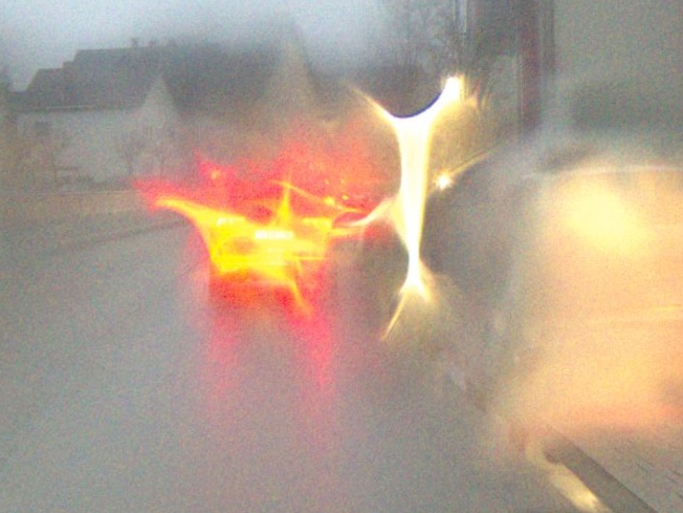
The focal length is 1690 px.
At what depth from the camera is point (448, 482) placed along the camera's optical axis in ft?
30.0

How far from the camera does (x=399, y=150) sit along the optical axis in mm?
38986

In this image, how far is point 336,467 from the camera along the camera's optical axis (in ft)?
31.4

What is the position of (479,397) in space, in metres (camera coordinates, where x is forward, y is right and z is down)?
(13.11, 1.05, 1.02)

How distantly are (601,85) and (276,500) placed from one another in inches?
1032

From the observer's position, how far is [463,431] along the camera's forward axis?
10.9 m

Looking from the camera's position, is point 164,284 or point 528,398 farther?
point 164,284

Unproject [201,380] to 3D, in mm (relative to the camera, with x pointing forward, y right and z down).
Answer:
(13671, -1133, 952)

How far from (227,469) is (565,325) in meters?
4.60

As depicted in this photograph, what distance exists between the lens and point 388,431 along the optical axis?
1122 cm

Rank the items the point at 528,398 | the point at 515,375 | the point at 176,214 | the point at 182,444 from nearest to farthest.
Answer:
the point at 182,444, the point at 528,398, the point at 515,375, the point at 176,214

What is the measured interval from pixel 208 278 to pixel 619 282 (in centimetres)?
1022

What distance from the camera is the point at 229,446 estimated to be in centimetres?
1014

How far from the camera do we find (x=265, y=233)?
22729 mm

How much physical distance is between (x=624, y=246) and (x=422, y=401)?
201 centimetres

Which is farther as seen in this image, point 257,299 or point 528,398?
point 257,299

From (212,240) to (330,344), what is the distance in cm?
206

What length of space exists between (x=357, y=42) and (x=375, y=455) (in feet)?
96.8

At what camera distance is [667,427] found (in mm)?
10905

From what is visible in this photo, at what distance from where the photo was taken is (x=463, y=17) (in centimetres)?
2515

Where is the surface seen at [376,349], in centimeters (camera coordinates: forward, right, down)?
(1684, 34, 87)

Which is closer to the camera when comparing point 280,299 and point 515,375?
point 515,375

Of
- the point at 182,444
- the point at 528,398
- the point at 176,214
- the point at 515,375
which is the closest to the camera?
the point at 182,444
